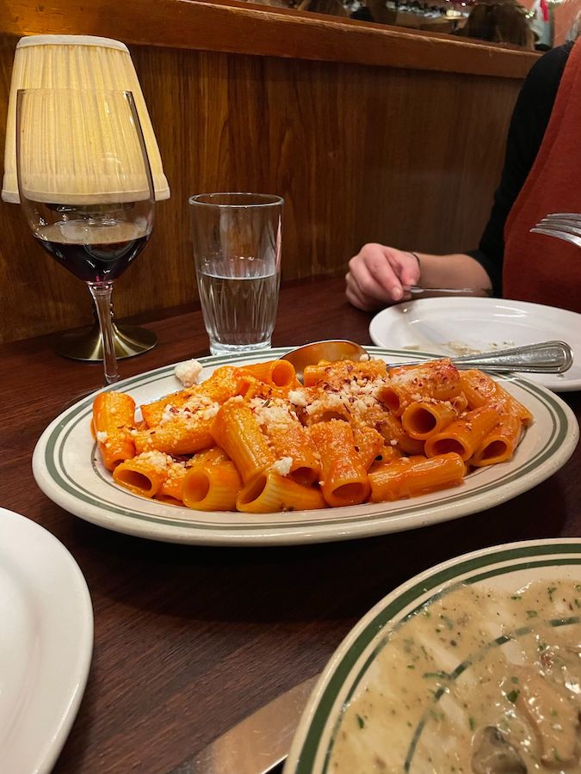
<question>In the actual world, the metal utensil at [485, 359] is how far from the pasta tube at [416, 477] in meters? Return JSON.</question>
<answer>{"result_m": 0.149}</answer>
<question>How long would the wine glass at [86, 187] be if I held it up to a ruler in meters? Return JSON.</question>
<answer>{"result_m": 0.191}</answer>
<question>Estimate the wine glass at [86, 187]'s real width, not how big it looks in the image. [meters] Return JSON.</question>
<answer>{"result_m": 0.086}</answer>
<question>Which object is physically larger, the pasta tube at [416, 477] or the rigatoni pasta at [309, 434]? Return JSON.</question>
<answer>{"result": "rigatoni pasta"}</answer>
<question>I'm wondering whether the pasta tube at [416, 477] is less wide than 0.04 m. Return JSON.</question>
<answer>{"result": true}</answer>
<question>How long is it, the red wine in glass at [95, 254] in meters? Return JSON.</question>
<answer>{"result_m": 0.066}</answer>
